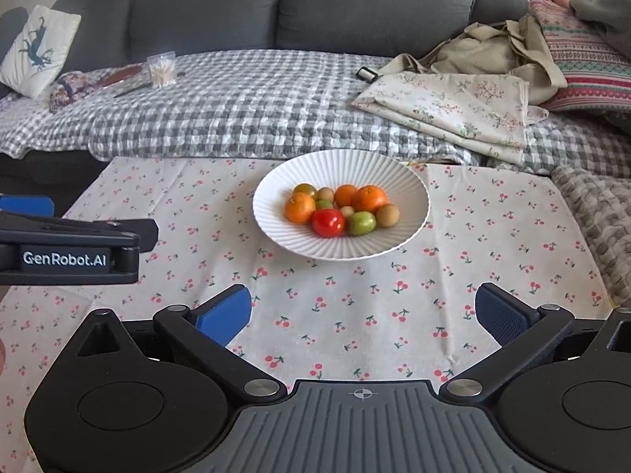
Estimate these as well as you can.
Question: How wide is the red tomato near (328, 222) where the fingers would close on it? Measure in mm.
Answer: 42mm.

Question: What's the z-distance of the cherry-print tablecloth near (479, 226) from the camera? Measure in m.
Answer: 0.43m.

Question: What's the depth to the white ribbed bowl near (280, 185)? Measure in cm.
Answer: 45cm.

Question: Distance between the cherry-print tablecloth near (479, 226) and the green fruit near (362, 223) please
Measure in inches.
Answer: 6in.

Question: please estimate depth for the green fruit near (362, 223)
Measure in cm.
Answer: 39cm.

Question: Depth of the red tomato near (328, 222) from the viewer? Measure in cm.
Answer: 39cm.

